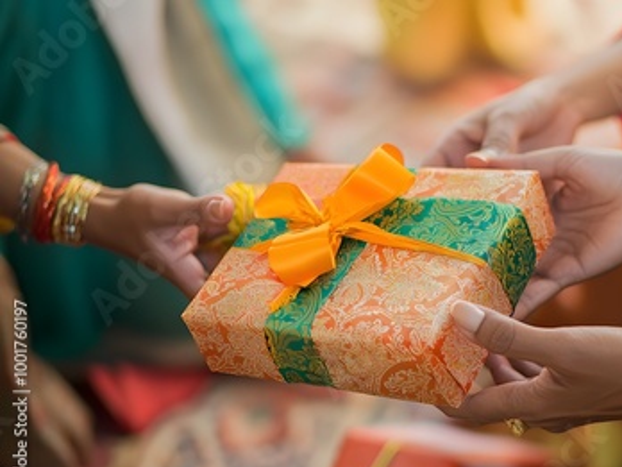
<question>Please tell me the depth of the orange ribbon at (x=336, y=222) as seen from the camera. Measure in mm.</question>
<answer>885 mm</answer>
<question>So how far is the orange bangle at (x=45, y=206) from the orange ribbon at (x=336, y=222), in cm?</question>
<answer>22.9 cm</answer>
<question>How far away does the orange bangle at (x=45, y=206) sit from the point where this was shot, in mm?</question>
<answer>974 mm</answer>
